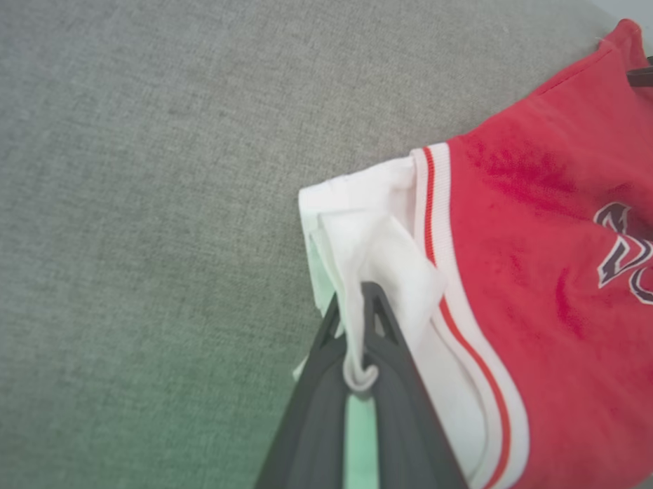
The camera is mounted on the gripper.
From the viewpoint of this photo, the spot at pixel (290, 450) is fifty-seven millimetres away.
The spot at pixel (8, 117) and the spot at pixel (75, 73) sit about twenty-six millimetres from each other.
The spot at pixel (8, 117) is at a depth of one hundred twenty millimetres.
From the lens, the spot at pixel (75, 73) is about one hundred twenty-nine millimetres away.
The spot at pixel (646, 395) is at a depth of one hundred twenty-seven millimetres.
By my estimate, the spot at pixel (601, 64) is two hundred seven millimetres from the camera.
Between the spot at pixel (262, 427) and the spot at pixel (426, 102), the one closer to the camera is the spot at pixel (262, 427).
